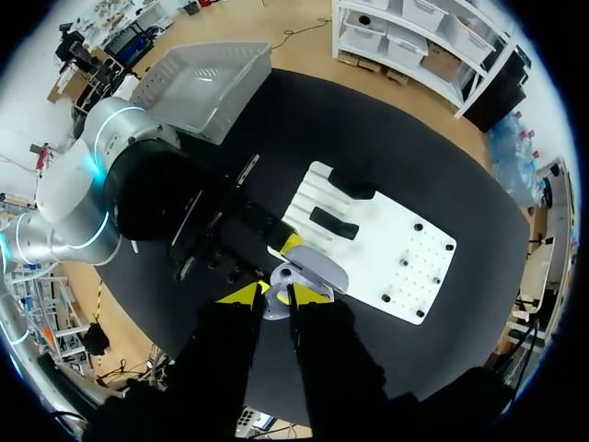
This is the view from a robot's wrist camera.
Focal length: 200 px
Is the case at (313,272) more distant from the camera than 60 millimetres? Answer: Yes.
Need the closer of the spot at pixel (389,161) and the spot at pixel (228,188) to the camera. Answer: The spot at pixel (228,188).
Which of the spot at pixel (247,218) and the spot at pixel (355,190) is at the front, depth-wise? Answer: The spot at pixel (247,218).
